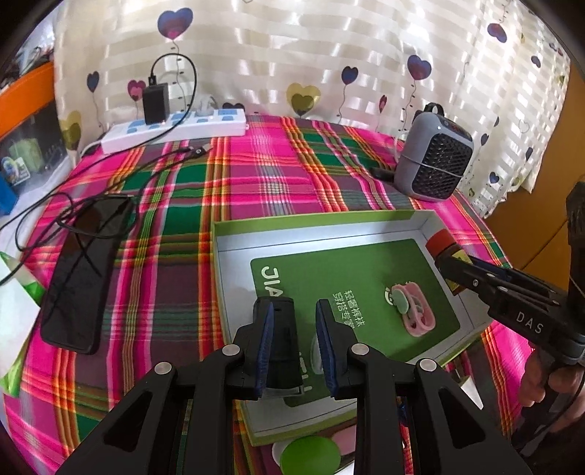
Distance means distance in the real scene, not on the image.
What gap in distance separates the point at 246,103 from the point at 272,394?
0.46 m

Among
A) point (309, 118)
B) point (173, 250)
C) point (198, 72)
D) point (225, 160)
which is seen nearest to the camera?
point (173, 250)

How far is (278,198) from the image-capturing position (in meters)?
0.24

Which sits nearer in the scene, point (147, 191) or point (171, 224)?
point (171, 224)

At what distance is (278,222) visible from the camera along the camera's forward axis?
17.3cm

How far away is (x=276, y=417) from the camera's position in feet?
0.37

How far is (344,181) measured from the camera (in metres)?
0.28

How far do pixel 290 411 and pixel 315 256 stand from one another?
12.7cm

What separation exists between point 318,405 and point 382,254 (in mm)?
151

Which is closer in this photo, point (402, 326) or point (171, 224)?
point (402, 326)

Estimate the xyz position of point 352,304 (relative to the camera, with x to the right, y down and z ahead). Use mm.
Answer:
(49, 45, 172)

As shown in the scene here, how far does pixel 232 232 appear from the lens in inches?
6.61

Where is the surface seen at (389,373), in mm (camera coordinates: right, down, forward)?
(32, 41, 60)

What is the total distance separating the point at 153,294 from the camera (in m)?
0.15

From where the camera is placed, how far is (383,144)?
425 millimetres

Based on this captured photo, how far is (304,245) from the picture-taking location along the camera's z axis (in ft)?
0.66

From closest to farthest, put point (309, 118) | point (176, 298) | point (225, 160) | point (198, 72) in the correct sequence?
point (176, 298), point (225, 160), point (198, 72), point (309, 118)

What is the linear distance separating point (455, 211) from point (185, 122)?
47.3cm

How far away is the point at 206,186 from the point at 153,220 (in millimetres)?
71

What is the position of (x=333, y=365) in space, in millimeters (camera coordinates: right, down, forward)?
(15, 42, 72)

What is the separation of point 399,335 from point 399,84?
1.697 ft

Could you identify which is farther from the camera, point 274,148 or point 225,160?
point 274,148

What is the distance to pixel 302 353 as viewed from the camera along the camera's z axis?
0.14 meters
